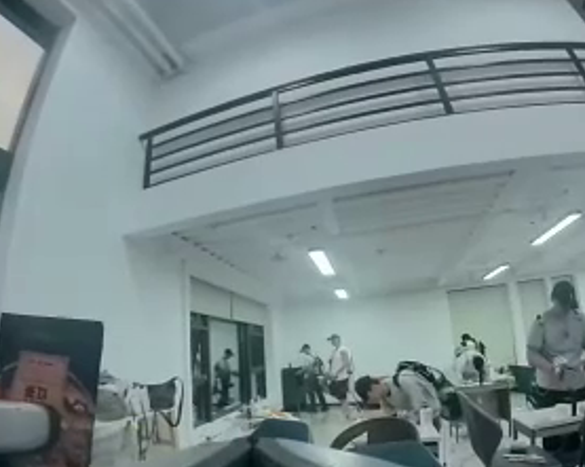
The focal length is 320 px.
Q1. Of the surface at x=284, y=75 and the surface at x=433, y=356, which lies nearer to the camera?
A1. the surface at x=284, y=75

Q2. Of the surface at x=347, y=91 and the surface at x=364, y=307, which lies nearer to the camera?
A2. the surface at x=347, y=91

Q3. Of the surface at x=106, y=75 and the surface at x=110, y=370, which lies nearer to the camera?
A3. the surface at x=110, y=370

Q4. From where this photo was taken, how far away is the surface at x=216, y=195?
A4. around 3.01 meters

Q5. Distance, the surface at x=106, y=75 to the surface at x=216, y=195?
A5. around 2.13 meters

